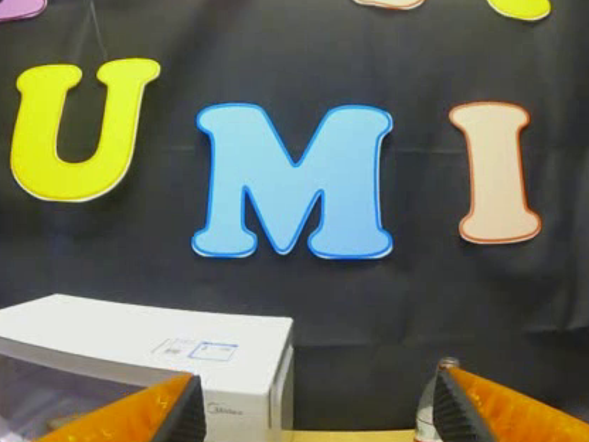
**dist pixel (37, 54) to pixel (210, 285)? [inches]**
26.3 in.

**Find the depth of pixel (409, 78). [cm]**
78.8 cm.

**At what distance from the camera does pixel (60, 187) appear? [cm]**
78.6 cm.

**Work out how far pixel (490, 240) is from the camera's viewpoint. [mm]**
757 mm.

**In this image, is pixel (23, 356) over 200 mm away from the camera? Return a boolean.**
True

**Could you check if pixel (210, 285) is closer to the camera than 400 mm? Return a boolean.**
False

